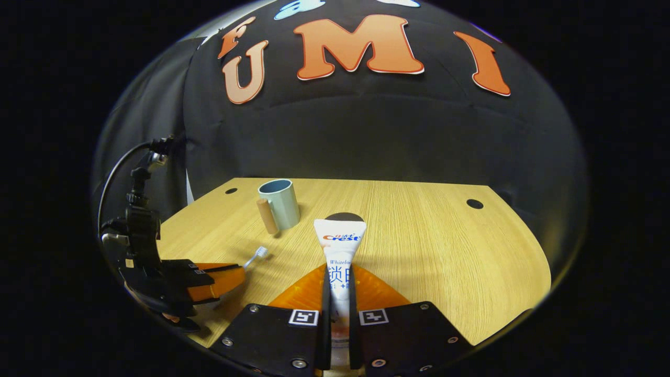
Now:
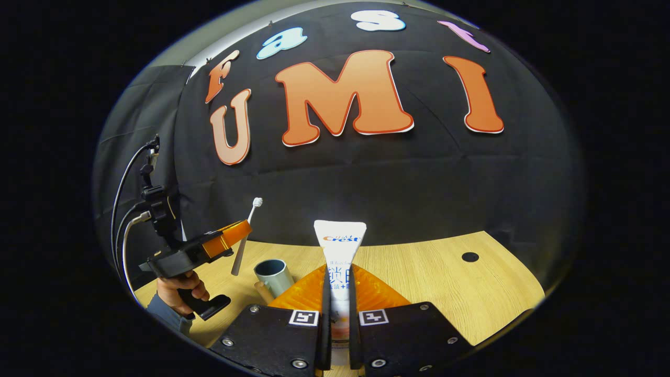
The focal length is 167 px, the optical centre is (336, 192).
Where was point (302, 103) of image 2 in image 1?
[319, 47]
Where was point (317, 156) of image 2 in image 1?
[330, 88]
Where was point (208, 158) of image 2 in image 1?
[217, 103]
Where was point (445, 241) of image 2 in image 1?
[450, 186]
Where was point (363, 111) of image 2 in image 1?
[377, 55]
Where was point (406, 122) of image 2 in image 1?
[417, 67]
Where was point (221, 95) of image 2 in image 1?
[235, 50]
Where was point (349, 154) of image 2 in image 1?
[361, 87]
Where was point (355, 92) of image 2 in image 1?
[370, 41]
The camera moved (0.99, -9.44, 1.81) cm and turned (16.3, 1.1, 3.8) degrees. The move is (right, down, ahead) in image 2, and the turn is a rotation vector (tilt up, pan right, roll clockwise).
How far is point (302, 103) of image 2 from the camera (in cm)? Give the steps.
Same point in image 1: (319, 47)
Lens distortion: too large to triangulate
Depth ≈ 40.4 cm
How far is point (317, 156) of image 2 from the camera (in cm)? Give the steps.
Same point in image 1: (330, 88)
Lens distortion: too large to triangulate
Depth ≈ 45.1 cm
